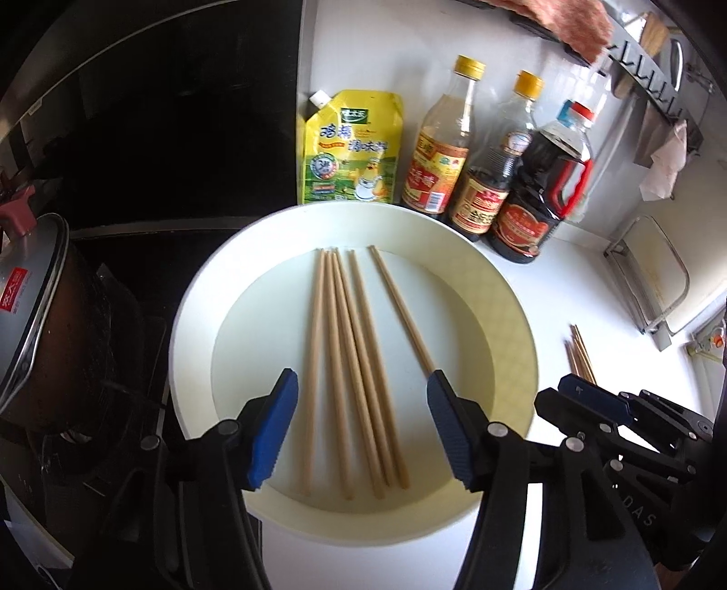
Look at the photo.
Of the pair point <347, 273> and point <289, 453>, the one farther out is point <347, 273>.
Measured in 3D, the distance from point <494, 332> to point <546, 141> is 24.8 centimetres.
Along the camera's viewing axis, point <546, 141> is 24.4 centimetres out.
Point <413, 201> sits 34.4 centimetres from the camera.
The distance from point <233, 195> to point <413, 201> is 23.5 centimetres.
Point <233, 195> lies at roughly 31.0 centimetres from the camera.
